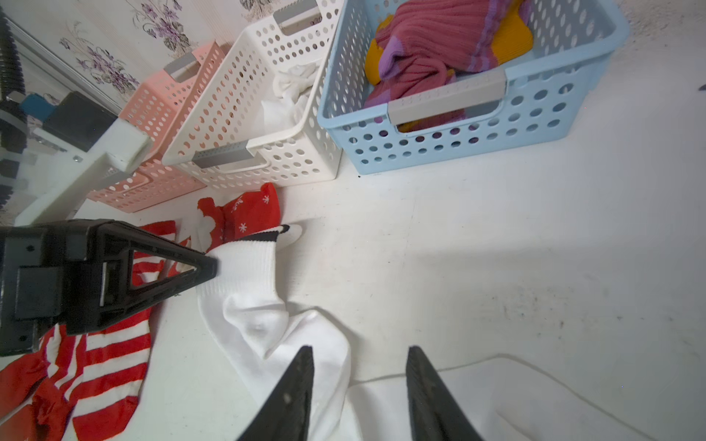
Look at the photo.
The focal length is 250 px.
So if the arm pushes the gripper 7 centimetres forward, do the fingertips end up past the blue basket located at x=579, y=29 or not?
[A] Yes [B] No
B

left or right: which way must the blue basket located at x=579, y=29 shift to be centred horizontally in the frame?
[A] right [B] left
B

To reach the blue basket located at x=579, y=29, does the white basket located at x=295, y=155 need to go left or right, judging by the image?
[A] left [B] right
B

To avoid the white sock, does the gripper go right or left?
[A] right [B] left
A

